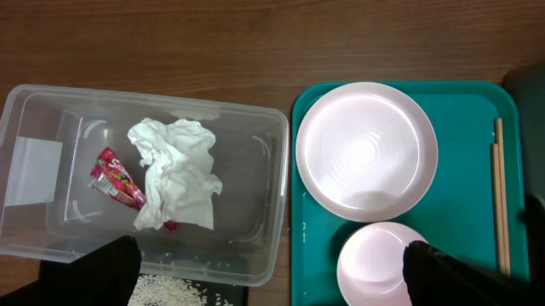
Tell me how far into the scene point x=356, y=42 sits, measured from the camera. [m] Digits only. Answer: 0.404
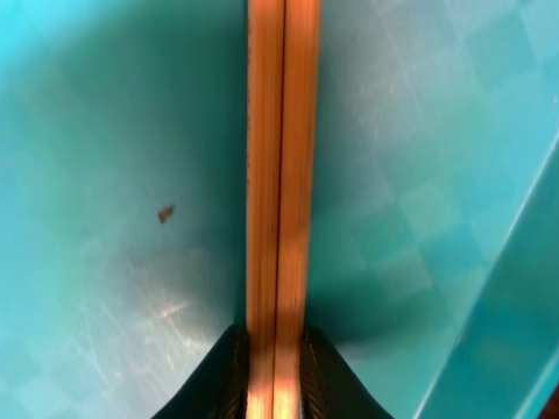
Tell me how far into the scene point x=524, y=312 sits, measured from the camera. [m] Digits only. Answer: 0.087
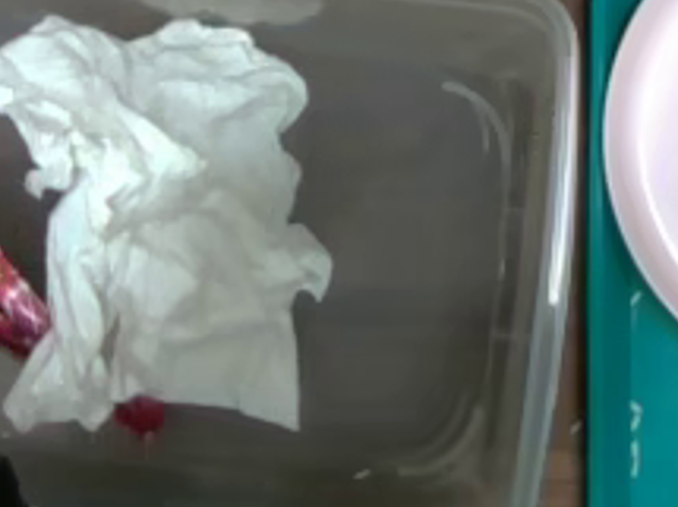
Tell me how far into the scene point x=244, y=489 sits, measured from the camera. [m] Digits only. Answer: 0.402
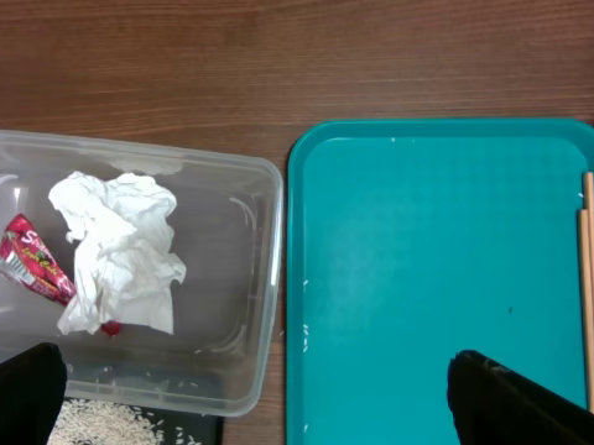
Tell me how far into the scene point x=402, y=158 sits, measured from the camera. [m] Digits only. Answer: 0.402
